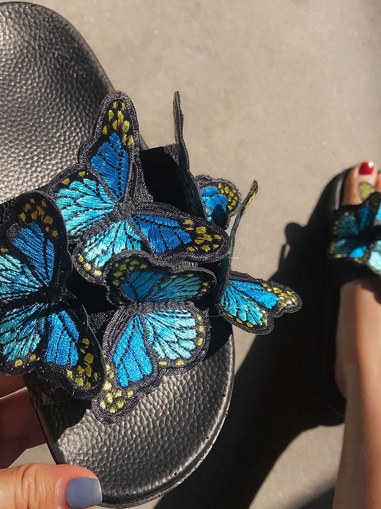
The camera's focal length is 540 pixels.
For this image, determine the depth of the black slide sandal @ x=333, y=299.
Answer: 47.9cm
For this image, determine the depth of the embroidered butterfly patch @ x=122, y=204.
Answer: 25.6cm
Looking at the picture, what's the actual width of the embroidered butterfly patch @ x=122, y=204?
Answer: 6.8cm
